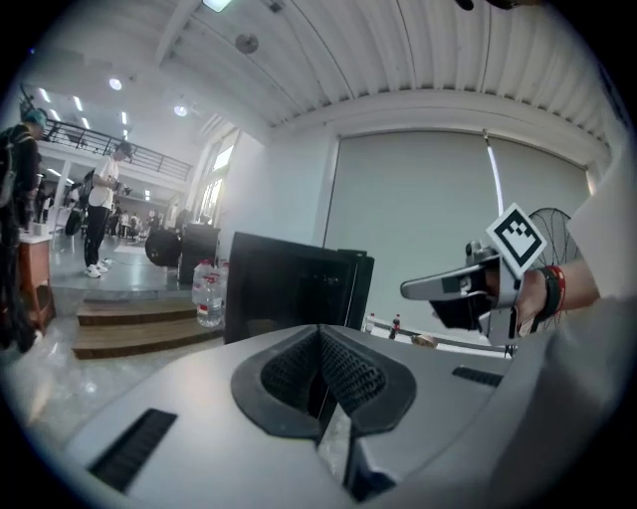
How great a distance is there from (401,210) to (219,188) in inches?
165.30

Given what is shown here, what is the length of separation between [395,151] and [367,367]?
85.26 inches

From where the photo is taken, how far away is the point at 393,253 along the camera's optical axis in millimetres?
1480

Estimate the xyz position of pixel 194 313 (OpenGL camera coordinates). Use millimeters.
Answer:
(-1395, -691, -1348)

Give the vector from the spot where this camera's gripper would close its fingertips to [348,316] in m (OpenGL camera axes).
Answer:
(0.102, -0.175, -0.397)

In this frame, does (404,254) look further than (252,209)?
No

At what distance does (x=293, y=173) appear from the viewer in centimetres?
195.3

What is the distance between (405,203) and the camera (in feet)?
4.74

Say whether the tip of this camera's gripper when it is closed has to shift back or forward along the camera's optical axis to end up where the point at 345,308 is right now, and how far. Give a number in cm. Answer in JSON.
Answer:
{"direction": "forward", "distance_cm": 41.0}

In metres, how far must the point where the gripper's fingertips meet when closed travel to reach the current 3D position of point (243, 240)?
0.31

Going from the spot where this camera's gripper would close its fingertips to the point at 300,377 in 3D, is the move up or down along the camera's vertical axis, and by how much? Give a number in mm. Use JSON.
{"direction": "down", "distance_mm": 28}

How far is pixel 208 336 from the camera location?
1194mm

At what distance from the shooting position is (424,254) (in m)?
1.33

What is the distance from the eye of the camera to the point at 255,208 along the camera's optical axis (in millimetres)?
2251

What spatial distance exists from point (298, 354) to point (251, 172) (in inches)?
122.13

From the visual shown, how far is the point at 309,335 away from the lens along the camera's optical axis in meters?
0.10

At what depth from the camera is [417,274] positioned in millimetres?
1344

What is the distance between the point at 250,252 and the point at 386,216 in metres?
1.55

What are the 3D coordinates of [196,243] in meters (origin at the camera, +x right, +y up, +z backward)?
(-1.872, 0.149, -1.947)

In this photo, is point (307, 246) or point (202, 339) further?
point (202, 339)

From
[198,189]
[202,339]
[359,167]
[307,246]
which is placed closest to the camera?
[307,246]

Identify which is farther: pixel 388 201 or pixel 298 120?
pixel 298 120

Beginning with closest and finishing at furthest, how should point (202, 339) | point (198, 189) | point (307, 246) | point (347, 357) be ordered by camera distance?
1. point (347, 357)
2. point (307, 246)
3. point (202, 339)
4. point (198, 189)

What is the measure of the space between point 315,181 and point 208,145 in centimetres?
543.9

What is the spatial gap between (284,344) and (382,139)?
7.679 feet

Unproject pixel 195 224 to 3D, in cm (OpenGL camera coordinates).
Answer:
(-186.4, 43.6, -189.9)

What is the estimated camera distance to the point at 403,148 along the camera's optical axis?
147.3 centimetres
